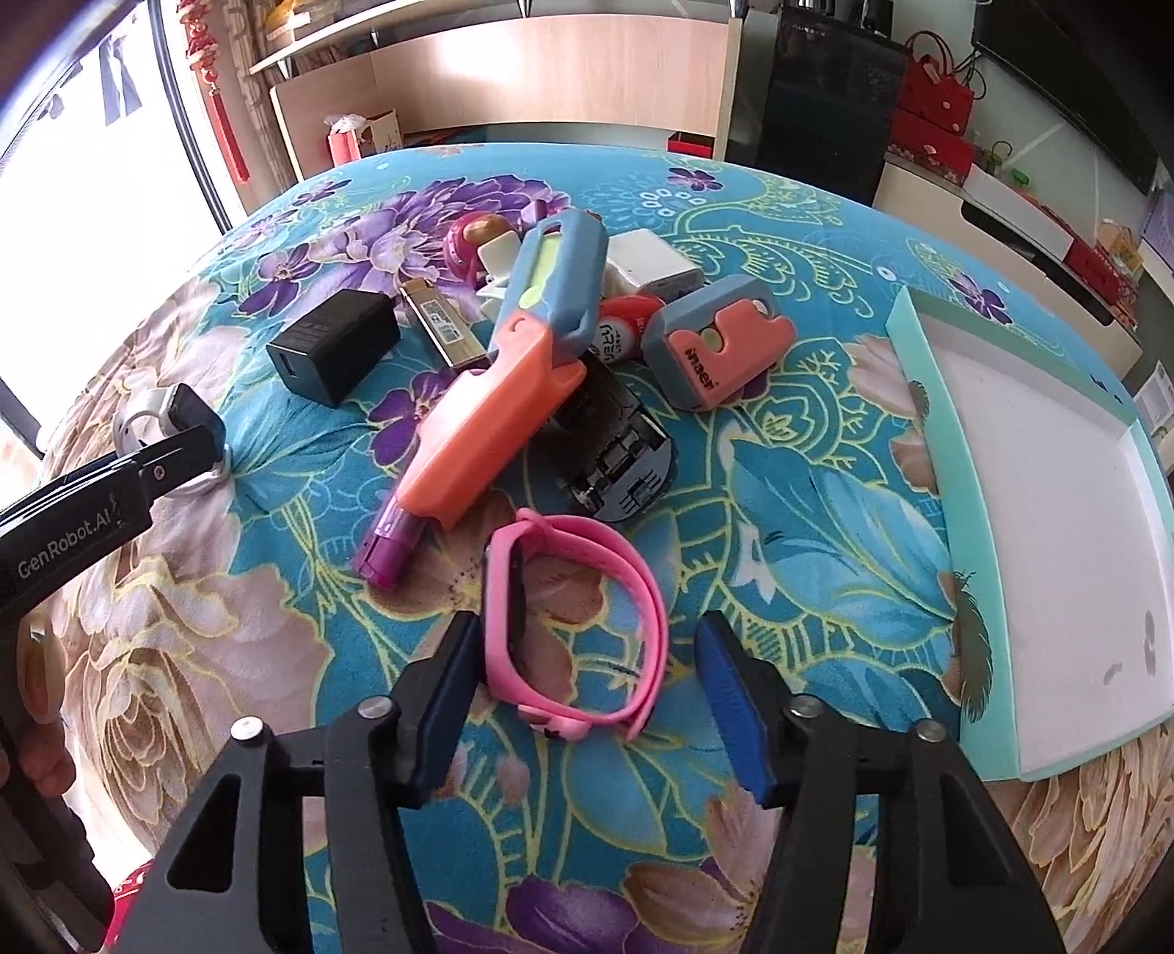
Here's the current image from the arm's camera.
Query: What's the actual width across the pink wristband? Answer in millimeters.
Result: 48 millimetres
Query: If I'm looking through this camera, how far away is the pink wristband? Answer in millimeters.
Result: 128 millimetres
